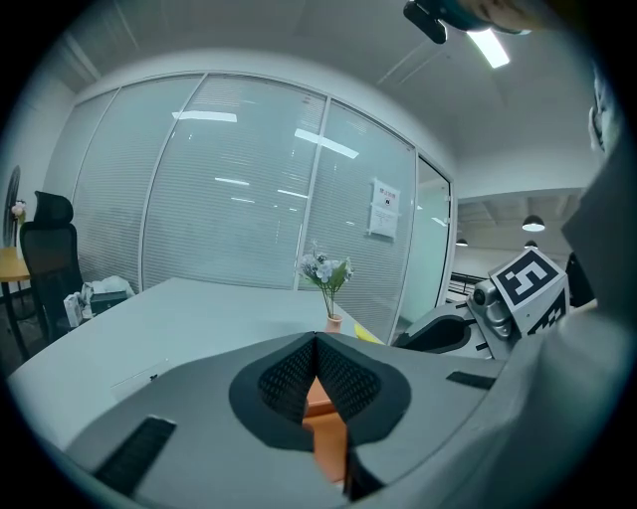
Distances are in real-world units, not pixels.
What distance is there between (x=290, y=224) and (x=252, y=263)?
360mm

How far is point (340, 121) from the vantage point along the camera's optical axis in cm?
103.1

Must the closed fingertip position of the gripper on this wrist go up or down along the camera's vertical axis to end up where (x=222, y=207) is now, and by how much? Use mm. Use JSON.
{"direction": "up", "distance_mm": 348}

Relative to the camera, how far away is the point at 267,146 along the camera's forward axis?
2.861ft

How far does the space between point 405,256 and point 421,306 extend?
84.3 centimetres

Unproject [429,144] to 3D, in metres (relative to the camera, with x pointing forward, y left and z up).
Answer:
(1.461, -1.475, 1.463)

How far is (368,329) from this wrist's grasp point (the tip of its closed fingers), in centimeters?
146.6

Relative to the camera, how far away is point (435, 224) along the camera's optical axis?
1.623 m

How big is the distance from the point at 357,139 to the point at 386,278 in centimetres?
128.6

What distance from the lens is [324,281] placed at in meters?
0.374

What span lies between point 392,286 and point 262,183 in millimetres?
1426

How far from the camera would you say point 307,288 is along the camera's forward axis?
41.67 inches

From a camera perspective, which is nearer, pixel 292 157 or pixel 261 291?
pixel 261 291

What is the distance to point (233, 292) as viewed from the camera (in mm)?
754

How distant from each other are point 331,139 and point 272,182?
24.03 inches

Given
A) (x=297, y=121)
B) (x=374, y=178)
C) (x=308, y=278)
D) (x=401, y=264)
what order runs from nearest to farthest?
1. (x=308, y=278)
2. (x=297, y=121)
3. (x=374, y=178)
4. (x=401, y=264)

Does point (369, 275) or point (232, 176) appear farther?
point (369, 275)

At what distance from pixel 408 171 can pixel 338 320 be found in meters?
1.674

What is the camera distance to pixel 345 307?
3.933 feet

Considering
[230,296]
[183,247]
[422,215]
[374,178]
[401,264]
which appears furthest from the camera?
[422,215]

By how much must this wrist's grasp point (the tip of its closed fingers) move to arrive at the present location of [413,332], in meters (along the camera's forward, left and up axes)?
(0.048, -0.111, -0.045)

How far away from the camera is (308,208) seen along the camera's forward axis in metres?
1.005

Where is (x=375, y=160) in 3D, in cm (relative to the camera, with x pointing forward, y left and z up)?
(117.5, -51.3, 84.4)

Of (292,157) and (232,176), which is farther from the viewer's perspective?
(292,157)

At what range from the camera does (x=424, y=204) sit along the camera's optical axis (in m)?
1.505

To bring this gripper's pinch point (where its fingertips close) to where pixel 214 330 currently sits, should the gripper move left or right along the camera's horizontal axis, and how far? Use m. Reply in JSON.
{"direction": "left", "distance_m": 0.346}

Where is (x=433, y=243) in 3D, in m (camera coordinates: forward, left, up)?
(1.628, -1.451, 0.141)
